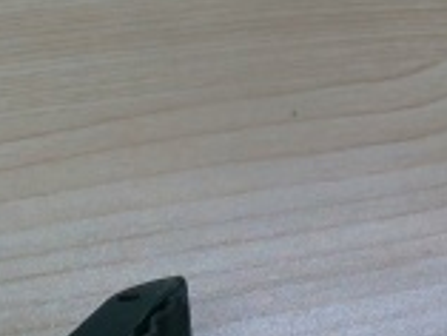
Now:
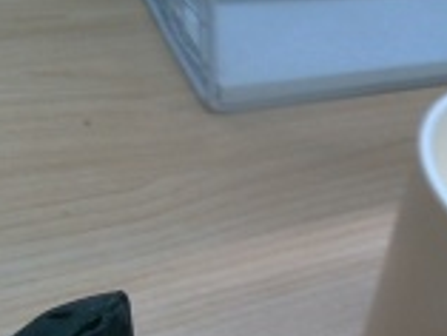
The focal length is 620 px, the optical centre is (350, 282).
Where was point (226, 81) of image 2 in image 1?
out of view
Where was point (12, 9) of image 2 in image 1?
out of view
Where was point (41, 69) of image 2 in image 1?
out of view
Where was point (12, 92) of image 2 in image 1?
out of view
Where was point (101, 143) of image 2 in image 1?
out of view
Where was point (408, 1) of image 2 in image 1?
out of view
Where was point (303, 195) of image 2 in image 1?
out of view
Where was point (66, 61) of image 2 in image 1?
out of view
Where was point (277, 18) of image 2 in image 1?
out of view
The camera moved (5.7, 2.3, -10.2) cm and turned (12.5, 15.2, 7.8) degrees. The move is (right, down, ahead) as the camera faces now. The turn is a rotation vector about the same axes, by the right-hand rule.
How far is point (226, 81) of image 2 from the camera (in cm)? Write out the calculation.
In image 1: out of view, so can't triangulate
Depth ~ 28.6 cm
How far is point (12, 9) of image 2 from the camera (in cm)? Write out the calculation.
In image 1: out of view, so can't triangulate
Depth ~ 33.2 cm
